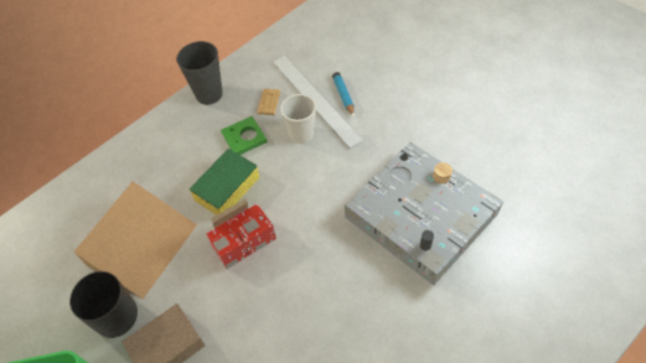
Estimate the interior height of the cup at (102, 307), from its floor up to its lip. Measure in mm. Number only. 84
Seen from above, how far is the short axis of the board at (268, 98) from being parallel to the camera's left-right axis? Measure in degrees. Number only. 12
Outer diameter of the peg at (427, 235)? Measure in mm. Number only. 18
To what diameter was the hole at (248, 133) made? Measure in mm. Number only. 34
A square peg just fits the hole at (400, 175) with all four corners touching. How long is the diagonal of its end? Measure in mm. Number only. 38
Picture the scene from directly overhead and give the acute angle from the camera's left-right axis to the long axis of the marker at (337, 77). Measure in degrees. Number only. 74
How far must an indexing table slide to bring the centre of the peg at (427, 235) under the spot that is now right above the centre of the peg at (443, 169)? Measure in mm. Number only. 134
